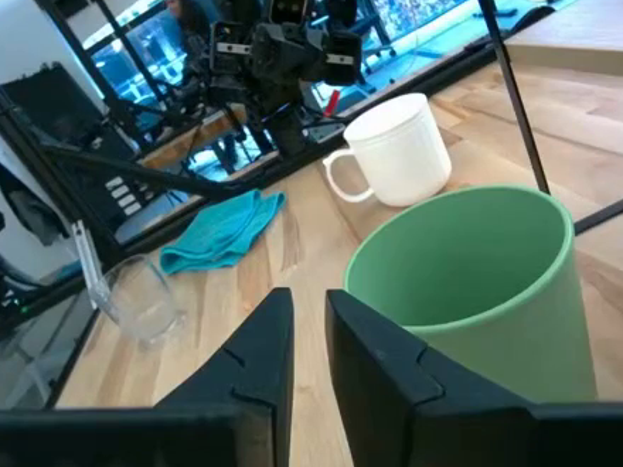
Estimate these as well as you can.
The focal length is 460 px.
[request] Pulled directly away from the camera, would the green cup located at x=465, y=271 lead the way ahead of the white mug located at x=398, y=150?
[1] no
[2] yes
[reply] 1
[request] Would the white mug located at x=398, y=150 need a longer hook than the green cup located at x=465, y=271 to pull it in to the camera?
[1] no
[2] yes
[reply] 2
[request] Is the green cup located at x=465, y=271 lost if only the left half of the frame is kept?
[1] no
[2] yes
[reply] 2
